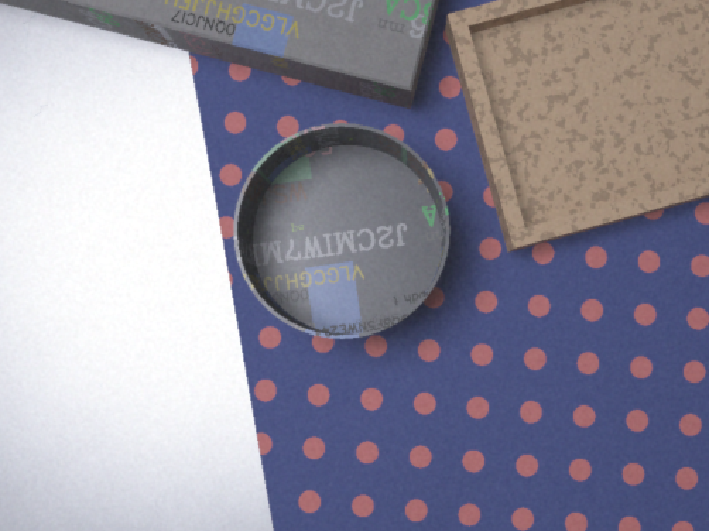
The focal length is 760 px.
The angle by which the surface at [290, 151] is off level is 89°.
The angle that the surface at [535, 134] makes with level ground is 0°.
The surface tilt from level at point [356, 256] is 0°.
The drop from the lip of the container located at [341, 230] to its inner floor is 2 cm.
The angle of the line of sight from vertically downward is 6°.
